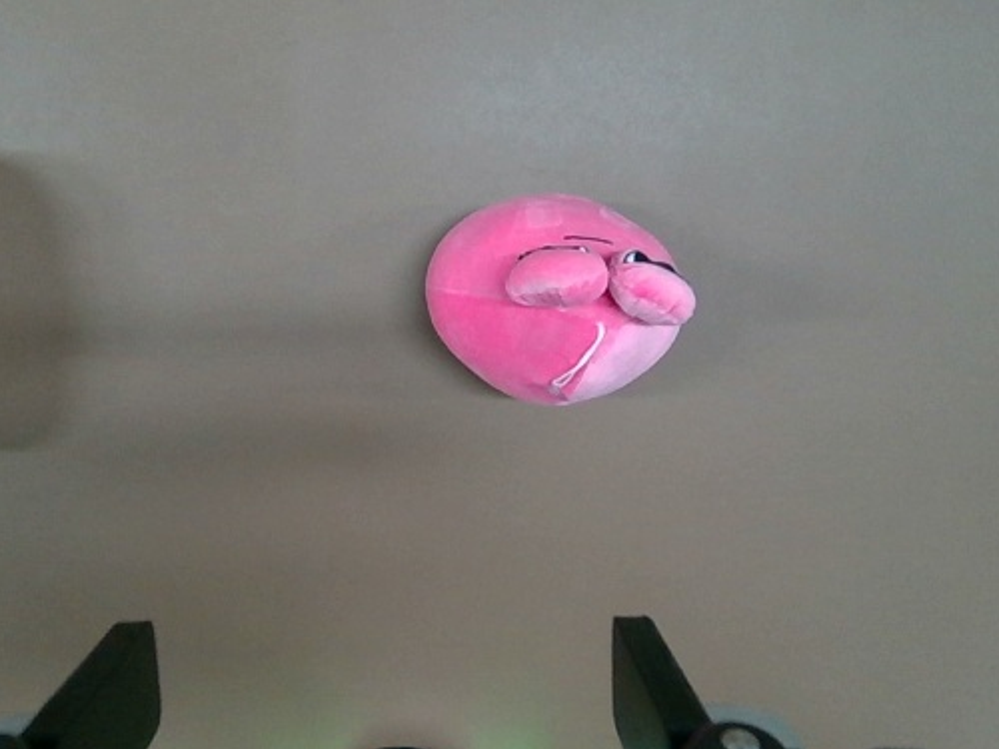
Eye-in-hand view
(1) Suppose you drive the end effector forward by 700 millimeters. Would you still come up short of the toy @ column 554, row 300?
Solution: no
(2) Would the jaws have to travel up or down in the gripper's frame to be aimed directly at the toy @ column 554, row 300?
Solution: up
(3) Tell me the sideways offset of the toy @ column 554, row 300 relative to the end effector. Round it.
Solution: right: 3 inches
